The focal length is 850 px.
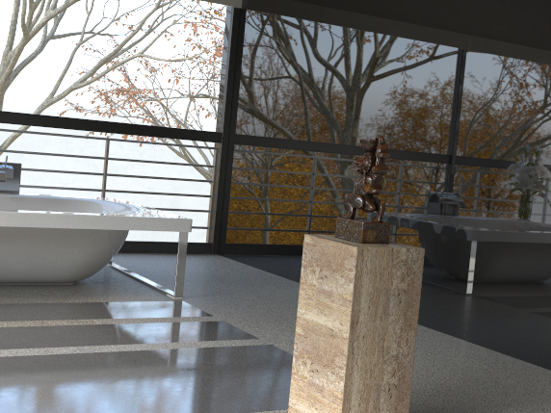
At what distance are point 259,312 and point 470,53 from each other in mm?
1971

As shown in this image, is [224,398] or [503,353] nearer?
[224,398]

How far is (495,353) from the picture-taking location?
4609 millimetres

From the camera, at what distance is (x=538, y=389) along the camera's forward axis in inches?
155

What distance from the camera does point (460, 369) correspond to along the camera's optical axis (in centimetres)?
419

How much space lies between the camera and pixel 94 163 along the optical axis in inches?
338

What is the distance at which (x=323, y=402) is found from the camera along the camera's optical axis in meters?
2.93

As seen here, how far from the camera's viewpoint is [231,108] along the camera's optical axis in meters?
7.50

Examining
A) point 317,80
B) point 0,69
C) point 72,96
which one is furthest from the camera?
point 0,69

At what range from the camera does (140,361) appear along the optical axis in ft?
12.5

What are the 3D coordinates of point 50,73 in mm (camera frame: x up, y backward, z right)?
(1308, -8381, -2210)

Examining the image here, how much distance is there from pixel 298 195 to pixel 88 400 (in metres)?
3.50

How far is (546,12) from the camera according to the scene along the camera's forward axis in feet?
14.6

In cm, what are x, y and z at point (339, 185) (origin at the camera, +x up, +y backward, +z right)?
(15, -602, 45)

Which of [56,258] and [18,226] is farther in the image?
[56,258]

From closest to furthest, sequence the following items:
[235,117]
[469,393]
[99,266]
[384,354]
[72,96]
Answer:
[384,354] → [469,393] → [99,266] → [235,117] → [72,96]

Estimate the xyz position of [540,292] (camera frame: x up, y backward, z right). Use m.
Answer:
(-0.44, -4.41, 1.37)

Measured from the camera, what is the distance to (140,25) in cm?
1975

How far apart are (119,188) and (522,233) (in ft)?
17.1

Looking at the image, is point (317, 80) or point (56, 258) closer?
point (56, 258)

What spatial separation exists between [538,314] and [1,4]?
6.02m

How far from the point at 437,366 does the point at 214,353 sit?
110cm

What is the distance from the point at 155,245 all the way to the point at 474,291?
10.8 ft
